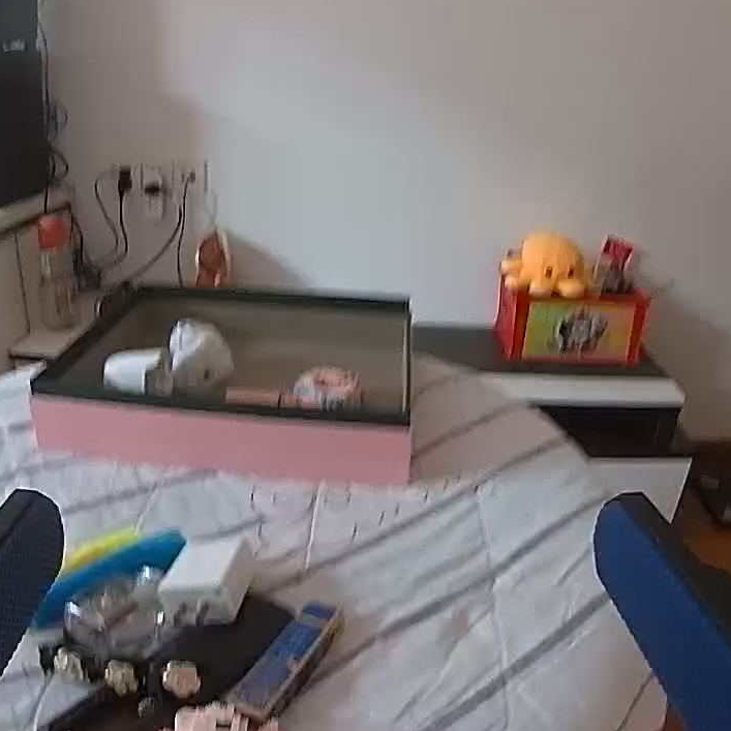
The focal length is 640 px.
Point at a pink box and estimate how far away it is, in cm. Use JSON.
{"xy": [281, 334], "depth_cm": 64.3}
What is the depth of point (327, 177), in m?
1.491
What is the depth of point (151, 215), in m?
1.547
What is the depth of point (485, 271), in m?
1.526
